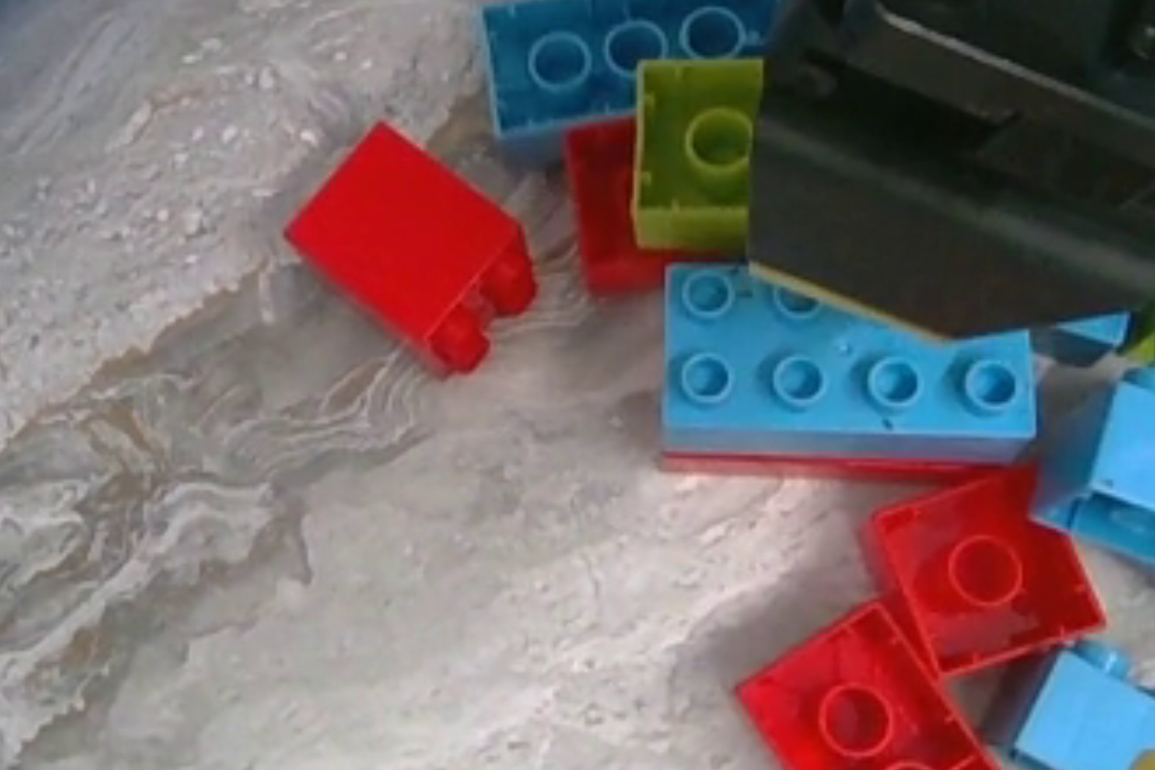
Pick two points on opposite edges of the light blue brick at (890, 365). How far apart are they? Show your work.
Actual size: about 6.2 cm
Endpoints: (667, 359), (1031, 369)
Apparent size = sqrt((1031 - 667)^2 + (369 - 359)^2) = 364 px
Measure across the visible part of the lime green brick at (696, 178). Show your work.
Actual size: about 3.6 cm
Endpoints: (694, 249), (700, 60)
Apparent size = sqrt((700 - 694)^2 + (249 - 60)^2) = 189 px
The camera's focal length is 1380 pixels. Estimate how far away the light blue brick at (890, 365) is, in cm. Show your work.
Distance = focal length * actual size / apparent size = 1380 * 6.2 / 364 = 23.5 cm
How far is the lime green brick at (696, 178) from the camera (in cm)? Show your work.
Distance = focal length * actual size / apparent size = 1380 * 3.6 / 189 = 26.3 cm
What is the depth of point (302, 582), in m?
0.29
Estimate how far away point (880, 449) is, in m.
0.25
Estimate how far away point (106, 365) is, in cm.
31.3
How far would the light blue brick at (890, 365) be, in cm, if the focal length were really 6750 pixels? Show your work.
Distance = focal length * actual size / apparent size = 6750 * 6.2 / 364 = 115.0 cm
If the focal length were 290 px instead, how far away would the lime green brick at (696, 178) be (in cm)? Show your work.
Distance = focal length * actual size / apparent size = 290 * 3.6 / 189 = 5.5 cm
